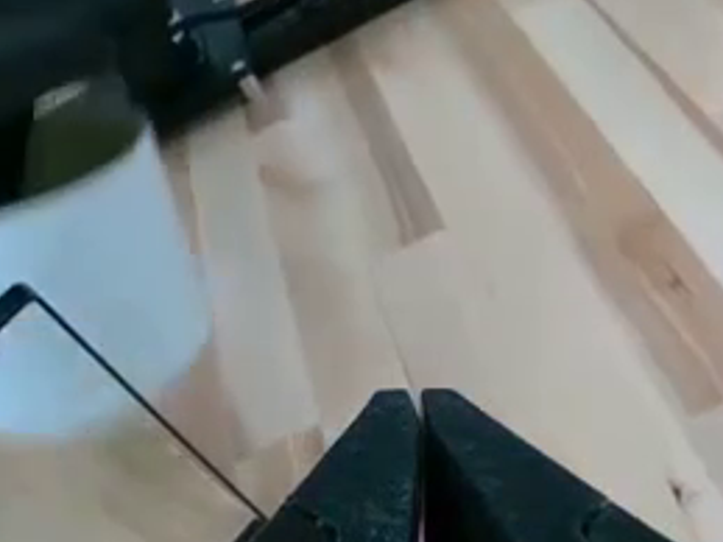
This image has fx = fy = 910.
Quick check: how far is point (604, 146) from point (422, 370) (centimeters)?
14 centimeters
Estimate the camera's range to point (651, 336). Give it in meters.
0.36 meters
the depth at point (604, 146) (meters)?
0.44 meters
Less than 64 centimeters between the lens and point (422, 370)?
Yes
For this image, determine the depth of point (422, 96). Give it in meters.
0.53 meters
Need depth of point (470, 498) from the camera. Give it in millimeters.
79 millimeters
